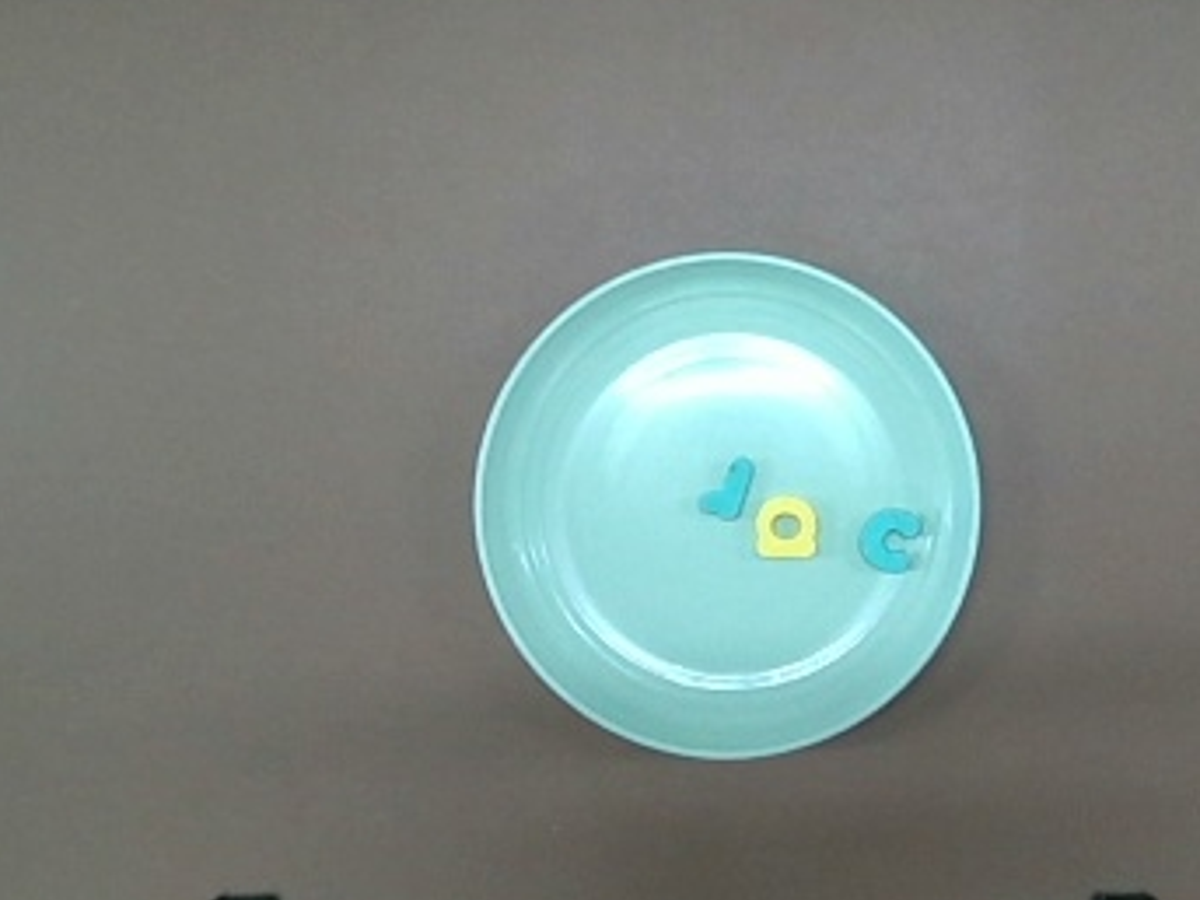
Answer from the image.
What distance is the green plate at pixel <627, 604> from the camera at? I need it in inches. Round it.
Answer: around 21 in
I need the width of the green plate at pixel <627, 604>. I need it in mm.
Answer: around 199 mm
